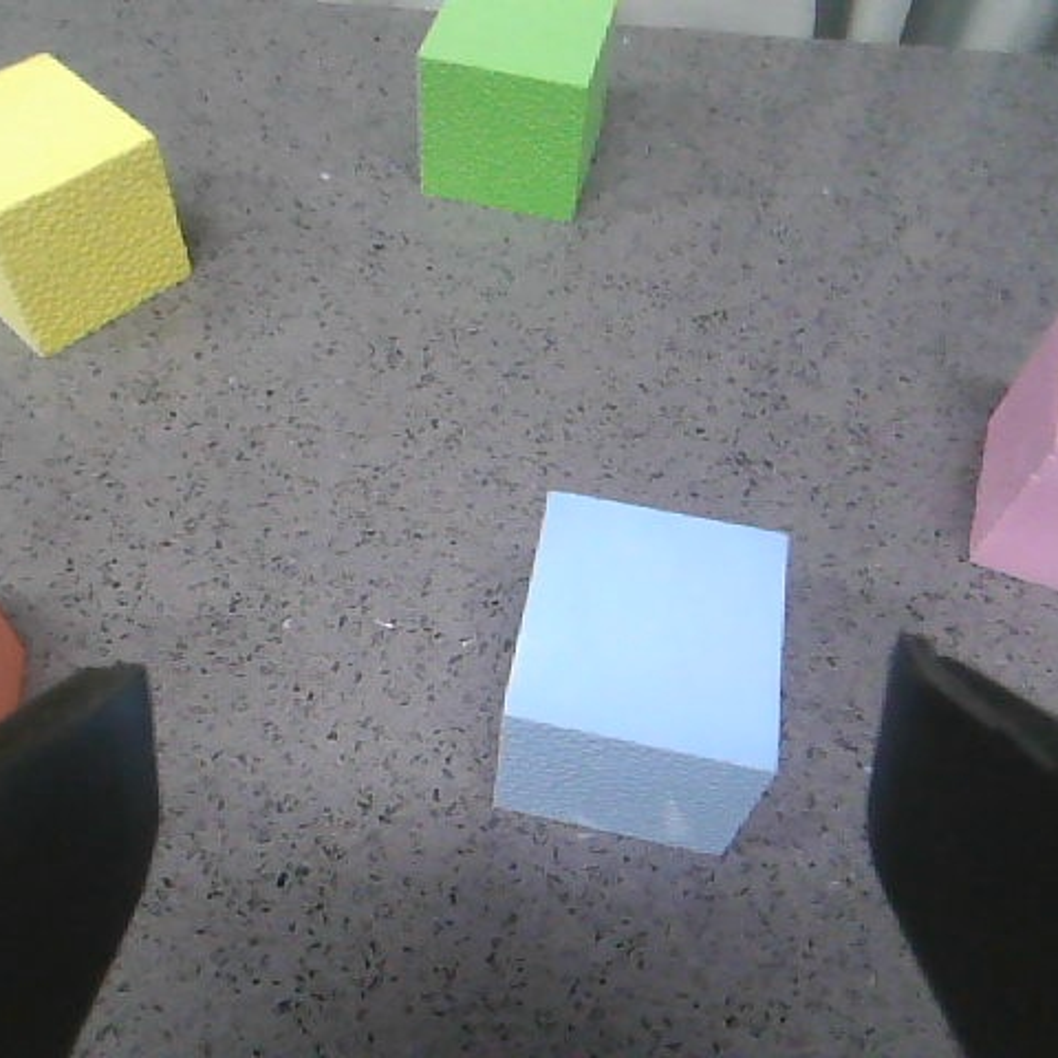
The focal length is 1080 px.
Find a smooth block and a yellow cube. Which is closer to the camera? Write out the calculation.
Smooth block: pixel (640, 721), depth ≈ 23.4 cm
Yellow cube: pixel (38, 186), depth ≈ 32.5 cm
Compare the depths: 23.4 < 32.5
Closer: smooth block
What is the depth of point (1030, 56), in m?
0.495
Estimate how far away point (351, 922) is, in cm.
26.5
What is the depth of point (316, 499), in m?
0.337
